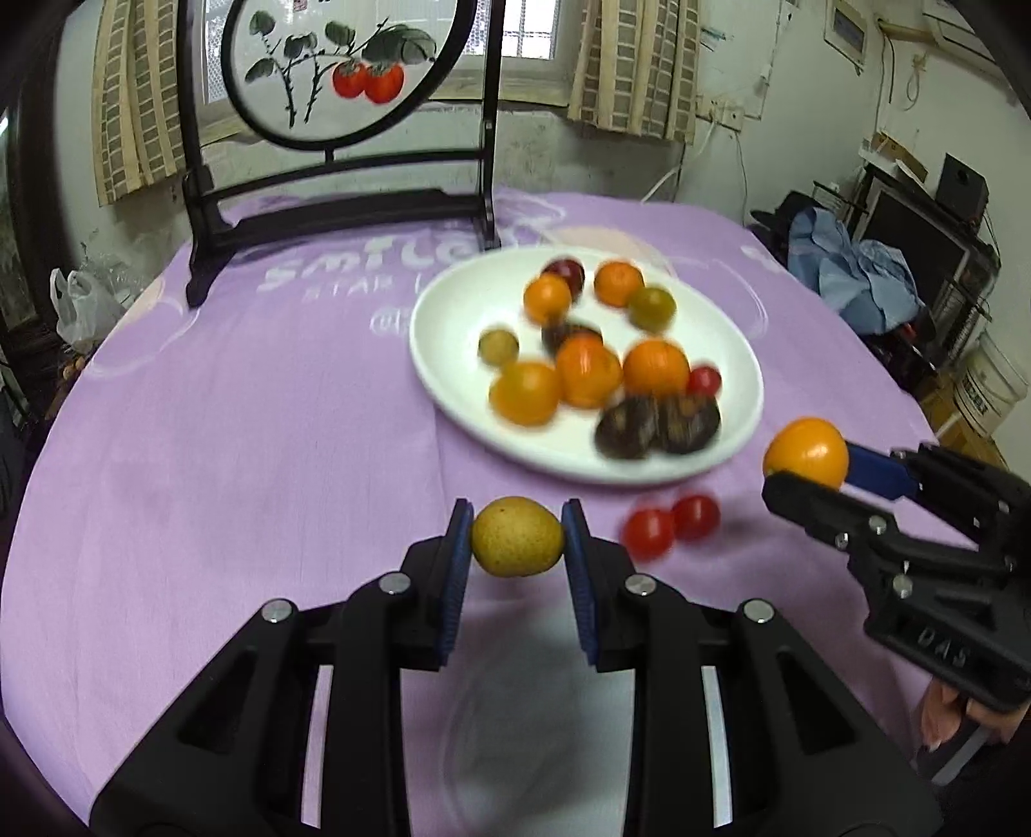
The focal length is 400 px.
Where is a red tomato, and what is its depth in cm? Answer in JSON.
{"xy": [696, 516], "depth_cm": 18.2}
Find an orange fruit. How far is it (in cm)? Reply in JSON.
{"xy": [810, 449], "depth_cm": 11.7}
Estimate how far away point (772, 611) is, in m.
0.06
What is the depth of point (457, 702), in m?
0.13
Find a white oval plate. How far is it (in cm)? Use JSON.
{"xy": [477, 295], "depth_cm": 31.1}
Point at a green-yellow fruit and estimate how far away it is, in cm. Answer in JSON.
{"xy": [517, 539], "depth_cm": 10.4}
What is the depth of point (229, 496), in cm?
18.4
